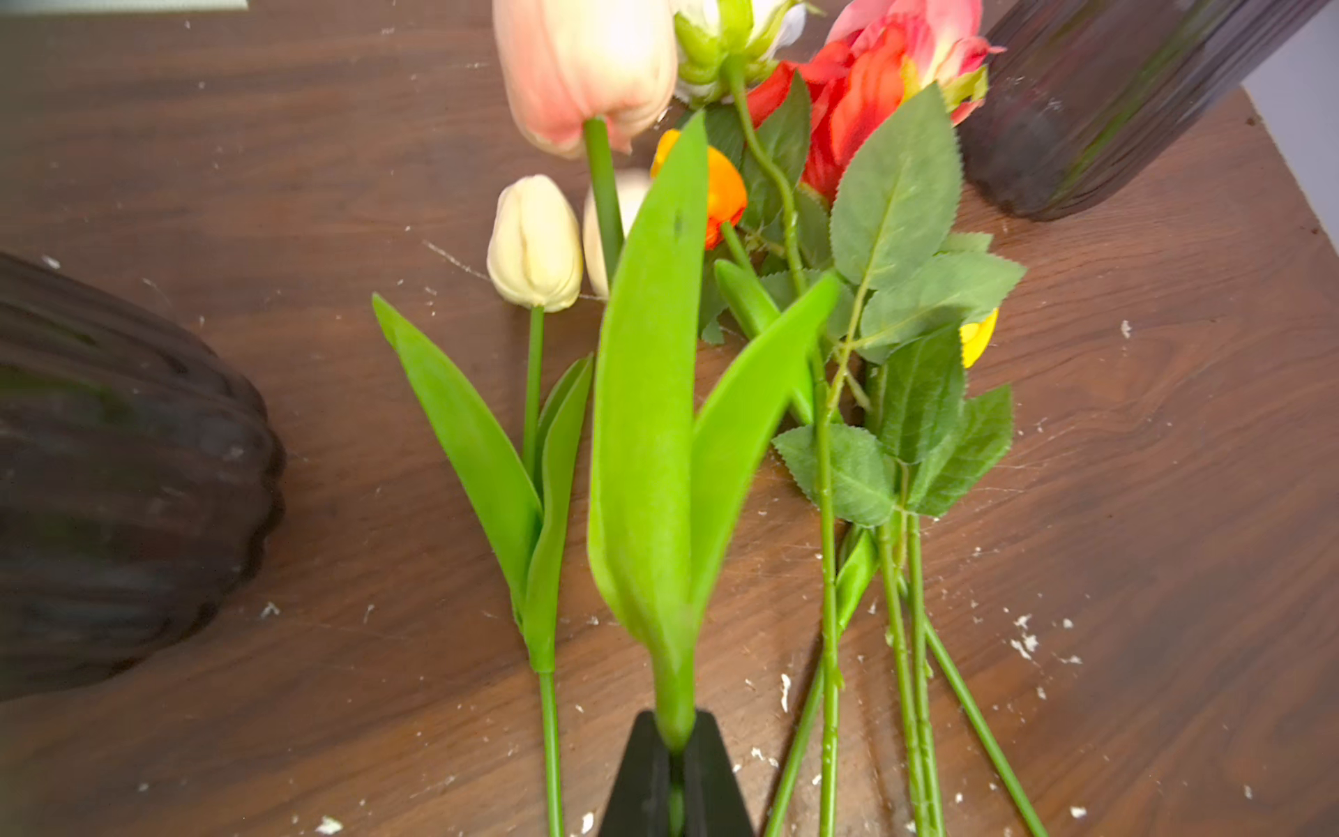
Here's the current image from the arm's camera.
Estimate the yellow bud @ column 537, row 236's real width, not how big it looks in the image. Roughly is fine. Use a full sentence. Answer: To fit around the yellow bud @ column 537, row 236, the fingers should spread 0.03 m.
